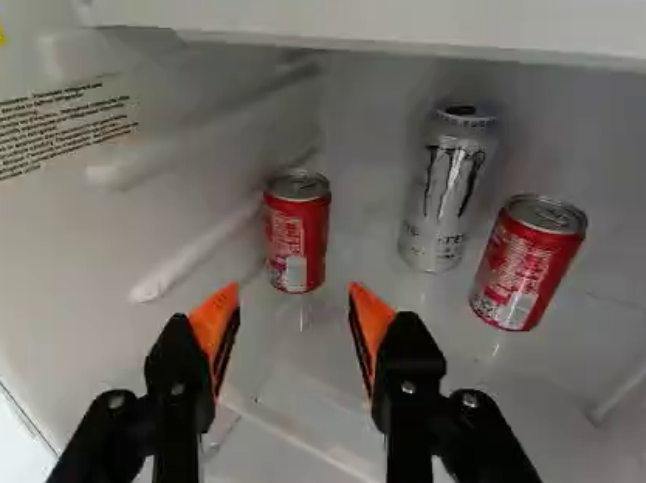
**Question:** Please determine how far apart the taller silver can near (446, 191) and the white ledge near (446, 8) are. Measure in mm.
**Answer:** 234

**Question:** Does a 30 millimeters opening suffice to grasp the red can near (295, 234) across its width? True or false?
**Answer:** False

